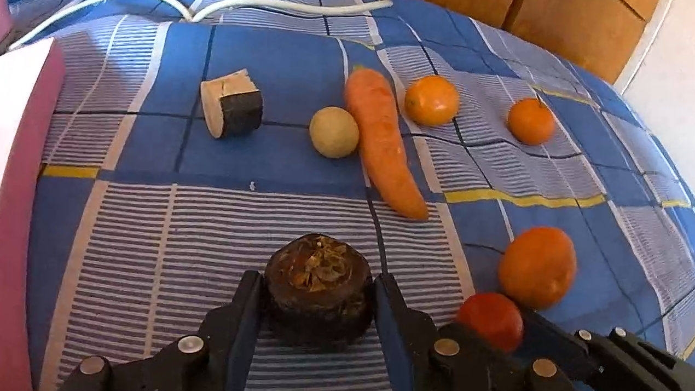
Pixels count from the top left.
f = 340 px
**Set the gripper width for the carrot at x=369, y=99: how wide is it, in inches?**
0.9

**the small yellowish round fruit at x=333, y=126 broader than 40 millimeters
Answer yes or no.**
no

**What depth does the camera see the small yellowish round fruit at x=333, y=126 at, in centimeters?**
16.7

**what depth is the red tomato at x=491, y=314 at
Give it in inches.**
4.4

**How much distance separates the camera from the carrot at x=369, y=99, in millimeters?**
181

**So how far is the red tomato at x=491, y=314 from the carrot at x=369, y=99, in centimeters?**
12.6

